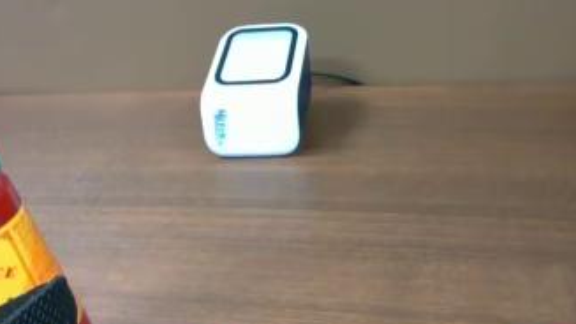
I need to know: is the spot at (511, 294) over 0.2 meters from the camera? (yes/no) Yes.
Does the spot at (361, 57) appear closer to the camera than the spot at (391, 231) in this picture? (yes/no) No.
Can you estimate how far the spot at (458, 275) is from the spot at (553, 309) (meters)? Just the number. 0.060
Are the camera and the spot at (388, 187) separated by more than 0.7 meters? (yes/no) No.
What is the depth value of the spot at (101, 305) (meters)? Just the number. 0.396
